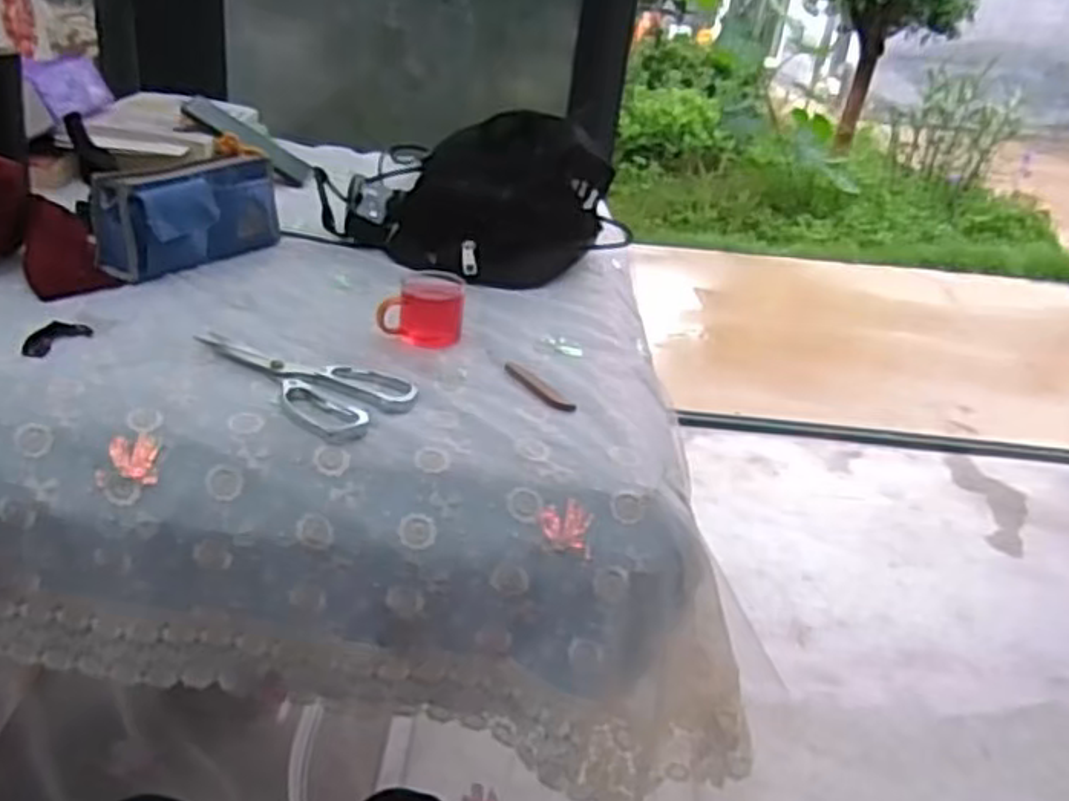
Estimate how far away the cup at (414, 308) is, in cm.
77.2
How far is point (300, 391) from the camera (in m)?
0.68
